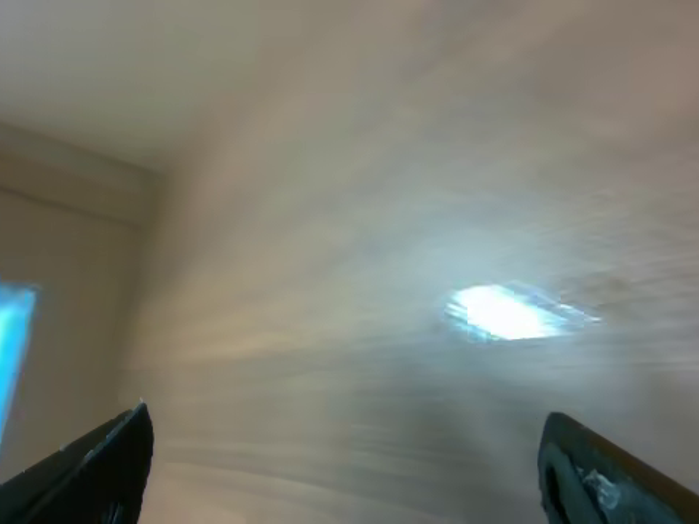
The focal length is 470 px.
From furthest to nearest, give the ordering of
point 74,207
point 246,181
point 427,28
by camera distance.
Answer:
point 74,207, point 246,181, point 427,28

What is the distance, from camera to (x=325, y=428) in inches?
10.52

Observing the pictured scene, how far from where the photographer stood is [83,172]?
827 mm

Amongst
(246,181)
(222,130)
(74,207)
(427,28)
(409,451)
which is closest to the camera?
(409,451)

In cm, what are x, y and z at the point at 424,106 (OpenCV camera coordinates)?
(4.1, -8.5, 25.9)

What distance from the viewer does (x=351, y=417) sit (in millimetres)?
251

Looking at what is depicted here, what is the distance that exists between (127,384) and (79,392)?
184 mm

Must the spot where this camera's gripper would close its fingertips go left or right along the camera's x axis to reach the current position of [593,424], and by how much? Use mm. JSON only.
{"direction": "right", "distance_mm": 81}

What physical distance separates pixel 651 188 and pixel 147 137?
0.791 m

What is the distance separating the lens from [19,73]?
64.1cm

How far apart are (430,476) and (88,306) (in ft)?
2.480

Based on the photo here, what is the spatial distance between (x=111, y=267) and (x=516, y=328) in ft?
2.629

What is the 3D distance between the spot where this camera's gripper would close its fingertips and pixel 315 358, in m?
0.198

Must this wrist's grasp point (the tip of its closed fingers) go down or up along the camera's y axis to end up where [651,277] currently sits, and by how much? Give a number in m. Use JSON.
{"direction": "up", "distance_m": 0.030}

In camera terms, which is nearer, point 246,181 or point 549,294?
point 549,294

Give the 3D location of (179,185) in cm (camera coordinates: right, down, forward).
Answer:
(-22.8, -10.3, 63.2)

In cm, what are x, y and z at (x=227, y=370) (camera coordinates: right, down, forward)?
(-10.0, 8.9, 38.8)

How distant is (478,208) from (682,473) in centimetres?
12.2

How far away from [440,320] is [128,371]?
1.826ft

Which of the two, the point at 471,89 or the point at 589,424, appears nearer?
the point at 589,424

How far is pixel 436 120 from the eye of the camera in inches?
9.80

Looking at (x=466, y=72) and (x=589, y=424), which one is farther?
(x=466, y=72)

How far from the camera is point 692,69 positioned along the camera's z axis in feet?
0.504

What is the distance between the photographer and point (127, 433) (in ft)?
0.275

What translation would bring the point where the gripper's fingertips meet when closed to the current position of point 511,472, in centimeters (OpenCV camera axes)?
(6.1, 4.3, 7.8)

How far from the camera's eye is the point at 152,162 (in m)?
0.813

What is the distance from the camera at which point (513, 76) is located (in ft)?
0.701
